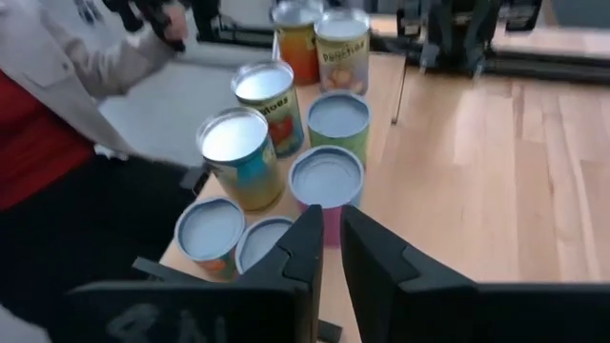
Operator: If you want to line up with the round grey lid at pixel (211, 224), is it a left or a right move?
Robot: Left
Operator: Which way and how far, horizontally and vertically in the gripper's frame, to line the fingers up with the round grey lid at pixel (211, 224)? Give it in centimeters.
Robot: 9.6 cm to the left / 8.8 cm down
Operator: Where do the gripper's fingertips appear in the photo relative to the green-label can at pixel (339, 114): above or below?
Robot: Below
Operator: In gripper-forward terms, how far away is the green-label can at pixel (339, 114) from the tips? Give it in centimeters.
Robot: 21.1 cm
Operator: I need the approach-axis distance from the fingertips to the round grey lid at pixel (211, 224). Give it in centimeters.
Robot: 15.2 cm
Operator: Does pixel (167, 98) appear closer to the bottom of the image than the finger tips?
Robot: Nope
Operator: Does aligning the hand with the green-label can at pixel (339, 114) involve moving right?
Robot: Yep
